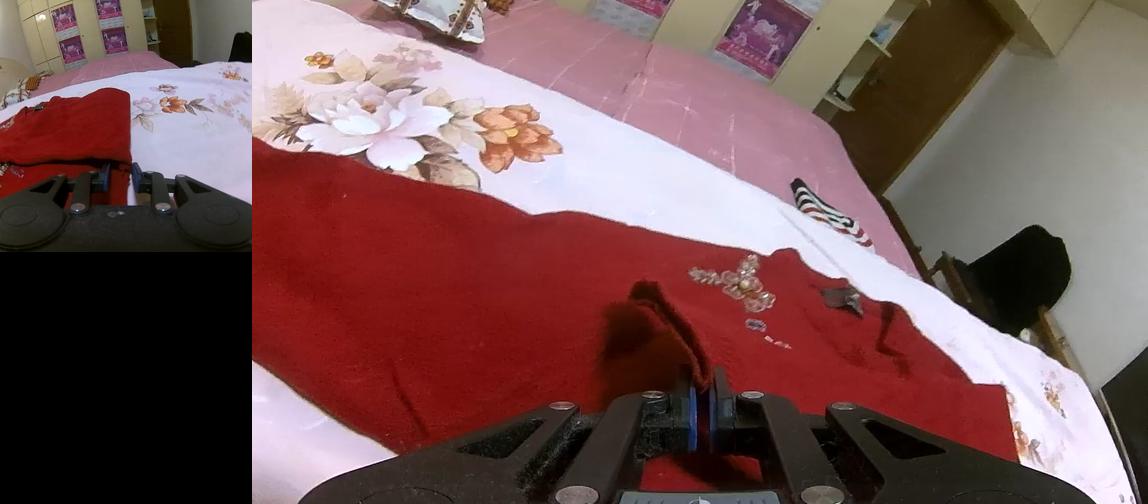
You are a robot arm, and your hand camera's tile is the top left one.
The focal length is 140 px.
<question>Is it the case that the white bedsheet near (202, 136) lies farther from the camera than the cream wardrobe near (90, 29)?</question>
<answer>No.</answer>
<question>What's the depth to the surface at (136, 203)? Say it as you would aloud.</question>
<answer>Twelve centimetres.</answer>
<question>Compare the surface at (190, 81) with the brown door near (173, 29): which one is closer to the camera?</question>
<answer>The surface at (190, 81).</answer>
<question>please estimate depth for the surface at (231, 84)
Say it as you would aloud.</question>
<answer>Twenty-nine centimetres.</answer>
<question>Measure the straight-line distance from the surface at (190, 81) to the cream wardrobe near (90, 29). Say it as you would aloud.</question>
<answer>Two hundred twenty-seven centimetres.</answer>
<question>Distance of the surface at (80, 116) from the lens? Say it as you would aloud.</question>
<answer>Twenty-three centimetres.</answer>
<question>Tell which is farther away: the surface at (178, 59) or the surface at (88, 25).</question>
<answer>The surface at (178, 59).</answer>
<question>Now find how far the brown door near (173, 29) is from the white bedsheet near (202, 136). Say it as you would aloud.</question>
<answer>Three hundred eleven centimetres.</answer>
